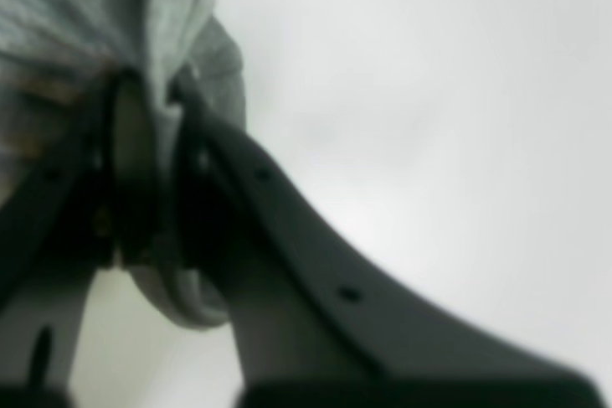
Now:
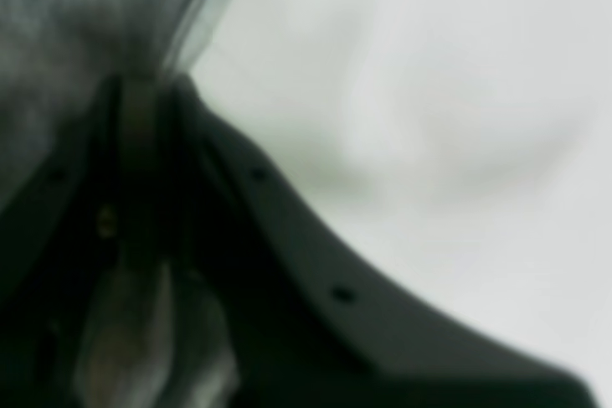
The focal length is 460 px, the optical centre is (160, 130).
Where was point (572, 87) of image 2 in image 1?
out of view
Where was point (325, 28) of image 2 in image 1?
out of view
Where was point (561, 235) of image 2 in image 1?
out of view
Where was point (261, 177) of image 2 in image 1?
on the gripper
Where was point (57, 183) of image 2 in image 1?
on the gripper
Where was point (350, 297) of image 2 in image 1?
on the gripper
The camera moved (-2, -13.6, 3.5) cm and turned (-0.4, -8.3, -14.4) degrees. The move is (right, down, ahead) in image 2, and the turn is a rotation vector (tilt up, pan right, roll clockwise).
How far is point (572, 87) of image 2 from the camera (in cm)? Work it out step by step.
Same point in image 1: out of view, so can't triangulate
Estimated depth ≈ 12.8 cm
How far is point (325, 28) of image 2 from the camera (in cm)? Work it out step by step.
Same point in image 1: out of view, so can't triangulate
Estimated depth ≈ 13.0 cm
